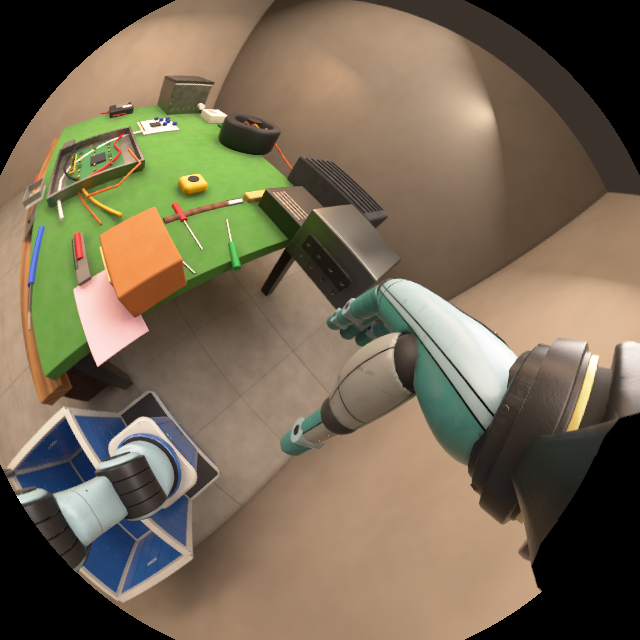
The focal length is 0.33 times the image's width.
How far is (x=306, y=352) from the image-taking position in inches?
60.65

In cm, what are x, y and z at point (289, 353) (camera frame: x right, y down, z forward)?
(-21.4, 23.5, 146.4)

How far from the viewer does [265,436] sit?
44.48 inches

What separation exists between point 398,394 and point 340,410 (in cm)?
3.3

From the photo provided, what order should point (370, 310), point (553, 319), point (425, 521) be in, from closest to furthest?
point (370, 310), point (425, 521), point (553, 319)

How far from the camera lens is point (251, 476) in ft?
3.173

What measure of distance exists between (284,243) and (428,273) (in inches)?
49.35

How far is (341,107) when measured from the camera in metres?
1.128

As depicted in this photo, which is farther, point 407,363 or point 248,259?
point 248,259

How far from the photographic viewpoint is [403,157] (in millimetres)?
1161

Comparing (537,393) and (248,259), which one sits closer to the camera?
(537,393)

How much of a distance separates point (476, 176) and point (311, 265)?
1.367 meters

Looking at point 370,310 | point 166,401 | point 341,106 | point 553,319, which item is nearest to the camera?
point 370,310

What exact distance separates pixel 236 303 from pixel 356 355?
144.1 centimetres

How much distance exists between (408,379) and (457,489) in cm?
58.5

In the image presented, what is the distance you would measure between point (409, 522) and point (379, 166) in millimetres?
2001

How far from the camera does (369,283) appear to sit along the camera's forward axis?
64.2cm

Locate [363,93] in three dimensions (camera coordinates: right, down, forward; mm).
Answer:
(347, -1809, 960)

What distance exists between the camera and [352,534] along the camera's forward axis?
0.398 meters

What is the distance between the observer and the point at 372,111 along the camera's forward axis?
3.409 ft

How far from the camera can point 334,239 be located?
0.635 metres

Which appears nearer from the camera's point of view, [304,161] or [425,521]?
[425,521]

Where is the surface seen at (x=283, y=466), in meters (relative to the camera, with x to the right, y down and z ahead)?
(-0.225, 0.902, 1.074)
